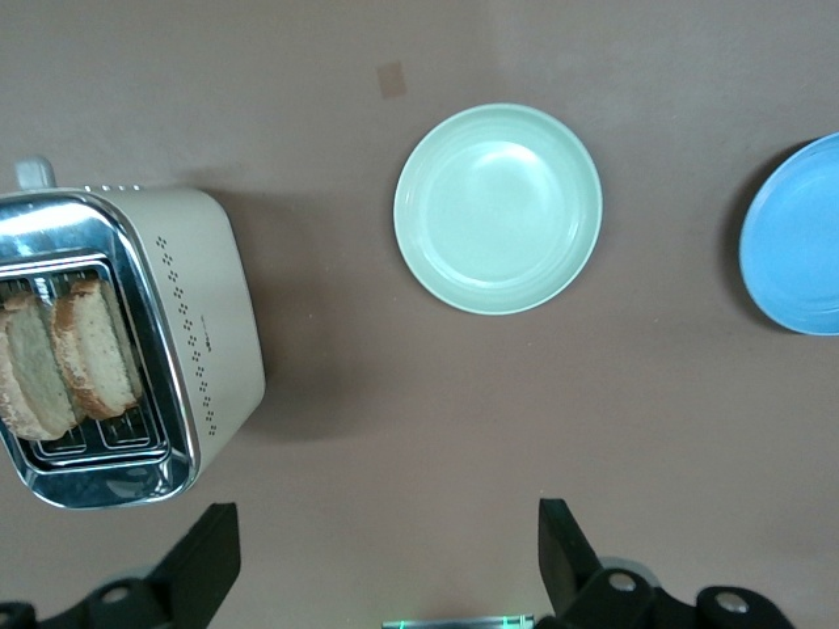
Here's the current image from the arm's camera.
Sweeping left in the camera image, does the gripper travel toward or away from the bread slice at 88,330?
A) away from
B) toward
B)

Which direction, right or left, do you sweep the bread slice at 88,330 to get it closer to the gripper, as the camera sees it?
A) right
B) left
A)

